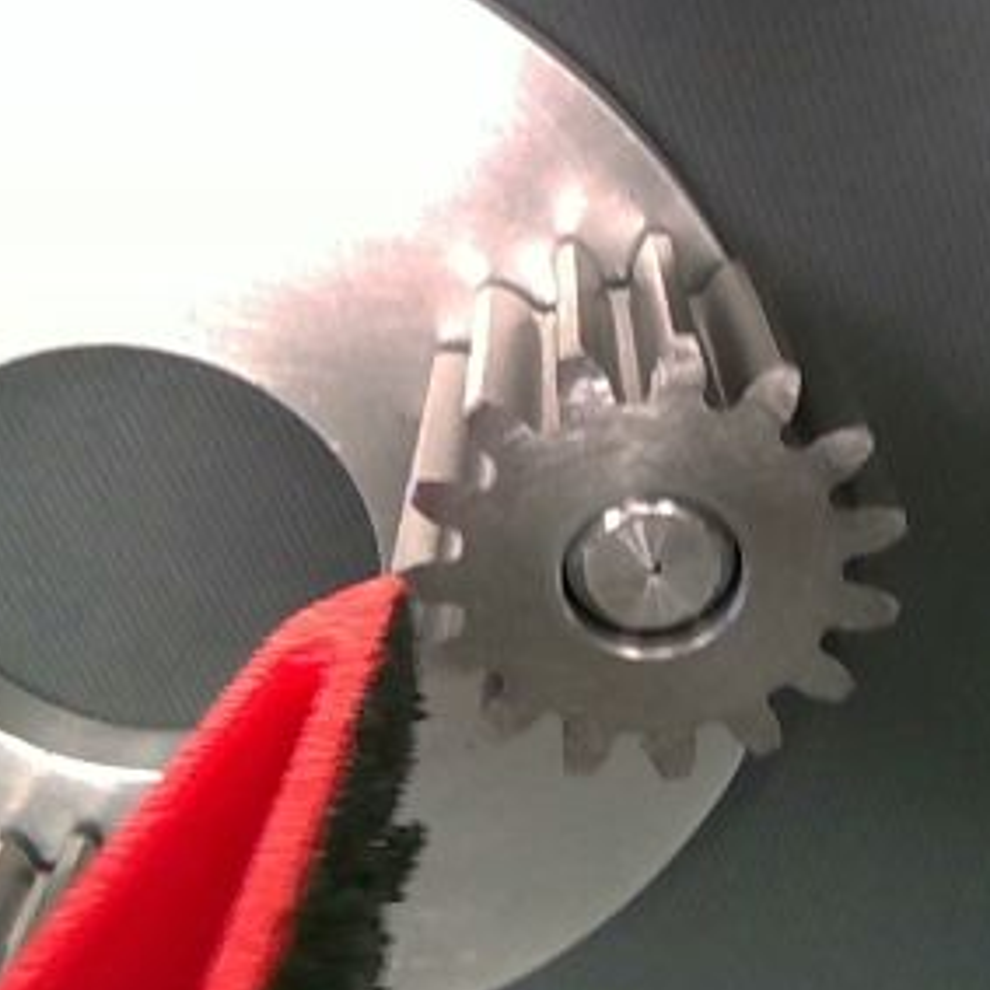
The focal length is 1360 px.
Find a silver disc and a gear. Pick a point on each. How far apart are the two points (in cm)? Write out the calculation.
Silver disc: pixel (1, 117), depth ≈ 12.1 cm
Gear: pixel (631, 550), depth ≈ 10.8 cm
Offset across the image ≈ 6.8 cm
Depth offset = 12.1 - 10.8 = 1.3 cm
Straight-line distance = sqrt(offset across the image^2 + depth offset^2) = sqrt(6.8^2 + 1.3^2) = 6.9 cm
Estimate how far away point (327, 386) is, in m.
0.132
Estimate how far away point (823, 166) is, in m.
0.134
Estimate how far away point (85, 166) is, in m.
0.123
